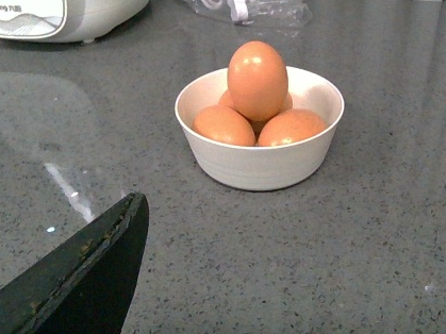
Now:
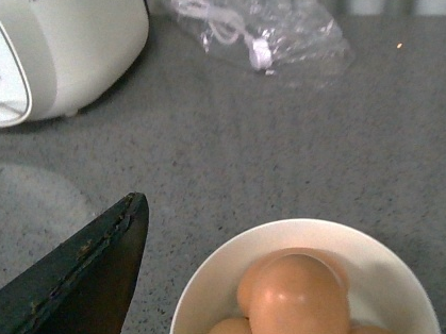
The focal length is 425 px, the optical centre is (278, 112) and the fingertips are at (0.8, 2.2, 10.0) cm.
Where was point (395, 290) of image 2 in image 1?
[321, 96]
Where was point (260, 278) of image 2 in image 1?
[233, 58]
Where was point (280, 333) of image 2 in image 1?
[245, 82]
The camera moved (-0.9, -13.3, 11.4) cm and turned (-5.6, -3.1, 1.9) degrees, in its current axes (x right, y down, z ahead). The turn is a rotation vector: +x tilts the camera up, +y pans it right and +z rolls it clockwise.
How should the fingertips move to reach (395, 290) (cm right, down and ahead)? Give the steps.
In image 1: (321, 96)
Lens distortion: small
Without the rotation = (321, 96) rotated by (5.6, 3.1, -1.9) degrees = (344, 52)
Disparity in y = 52 - 290 = -238 px
Pixels from centre = 52 - 112 = -60 px
Depth = (focal length × move down - pixels from centre × move ahead) / disparity = (425 × (-13.3) - (-60) × 11.4) / (-238) = (-5652.5 - (-684)) / (-238) = -4968.5 / (-238) = 20.9 cm
Right of the camera = (x - centre x) × depth / focal length = (395 - 278) × 20.9 / 425 = 5.8 cm
Down from the camera = (y - centre y) × depth / focal length = (290 - 112) × 20.9 / 425 = 8.8 cm
Offset = (right, down, depth) - fingertips = (5.8, 8.8, 20.9) - (0.8, 2.2, 10.0) = (5.0, 6.6, 10.9) cm
Is that point where the fingertips would close? no
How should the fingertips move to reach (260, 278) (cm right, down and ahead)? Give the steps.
In image 1: (233, 58)
Lens distortion: small
Without the rotation = (233, 58) rotated by (5.6, 3.1, -1.9) degrees = (253, 17)
Disparity in y = 17 - 278 = -261 px
Pixels from centre = 17 - 112 = -95 px
Depth = (focal length × move down - pixels from centre × move ahead) / disparity = (425 × (-13.3) - (-95) × 11.4) / (-261) = (-5652.5 - (-1083)) / (-261) = -4569.5 / (-261) = 17.5 cm
Right of the camera = (x - centre x) × depth / focal length = (260 - 278) × 17.5 / 425 = -0.7 cm
Down from the camera = (y - centre y) × depth / focal length = (278 - 112) × 17.5 / 425 = 6.8 cm
Offset = (right, down, depth) - fingertips = (-0.7, 6.8, 17.5) - (0.8, 2.2, 10.0) = (-1.5, 4.6, 7.5) cm
Is that point where the fingertips would close? no
